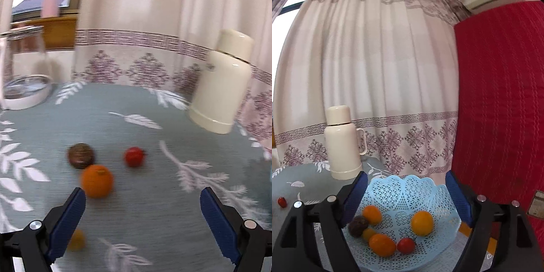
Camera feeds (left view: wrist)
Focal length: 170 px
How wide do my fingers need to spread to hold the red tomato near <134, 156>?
3.0 cm.

